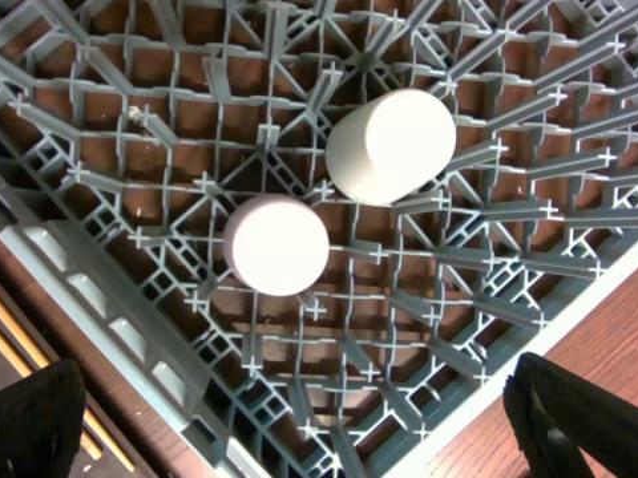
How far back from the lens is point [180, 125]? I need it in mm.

341 millimeters.

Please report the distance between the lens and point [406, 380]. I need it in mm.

375 millimeters.

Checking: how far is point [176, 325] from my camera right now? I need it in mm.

340 millimeters.

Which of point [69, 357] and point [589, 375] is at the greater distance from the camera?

Point [589, 375].

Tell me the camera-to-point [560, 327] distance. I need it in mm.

367 millimeters.

